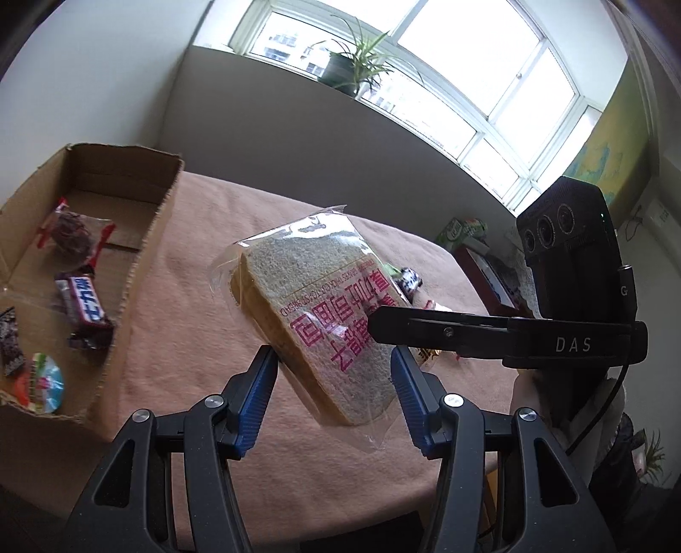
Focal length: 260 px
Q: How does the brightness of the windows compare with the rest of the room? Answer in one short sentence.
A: The windows are very bright and washed out, while the room is dimmer.
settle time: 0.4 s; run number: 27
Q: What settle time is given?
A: 0.4 s
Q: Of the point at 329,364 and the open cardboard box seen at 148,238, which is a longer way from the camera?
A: the open cardboard box seen at 148,238
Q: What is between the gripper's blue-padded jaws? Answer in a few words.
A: Bread in a clear plastic wrapper
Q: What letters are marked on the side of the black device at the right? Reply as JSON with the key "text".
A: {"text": "DAS"}
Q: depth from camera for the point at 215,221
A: 10.6 in
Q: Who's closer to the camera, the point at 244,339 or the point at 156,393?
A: the point at 156,393
